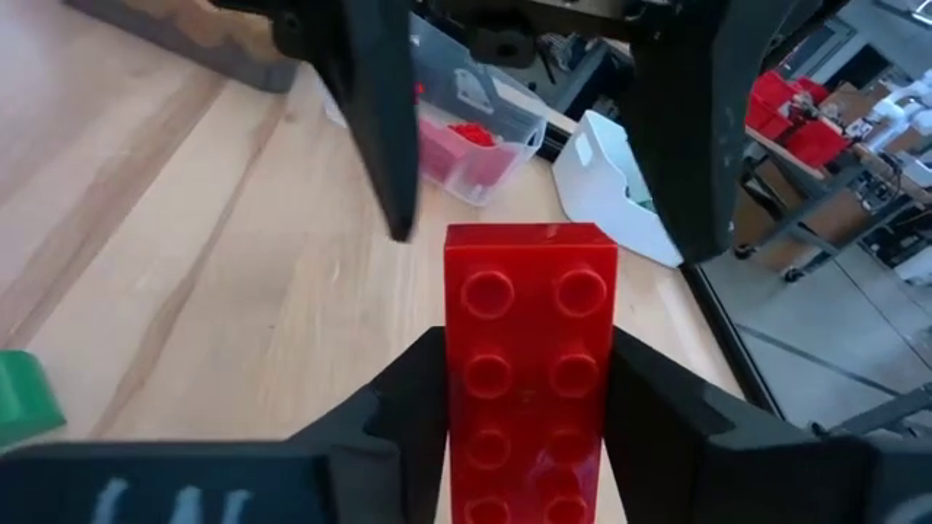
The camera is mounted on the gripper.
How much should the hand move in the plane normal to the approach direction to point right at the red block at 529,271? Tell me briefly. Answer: That's 0.0 in to the right and 1.0 in up.
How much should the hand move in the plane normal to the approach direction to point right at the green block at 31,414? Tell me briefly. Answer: That's 6.5 in to the left and 2.0 in down.
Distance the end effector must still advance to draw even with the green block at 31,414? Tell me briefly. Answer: 1.6 in forward.
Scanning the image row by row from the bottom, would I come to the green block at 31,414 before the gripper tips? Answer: Yes.
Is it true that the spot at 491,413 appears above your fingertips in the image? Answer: No.
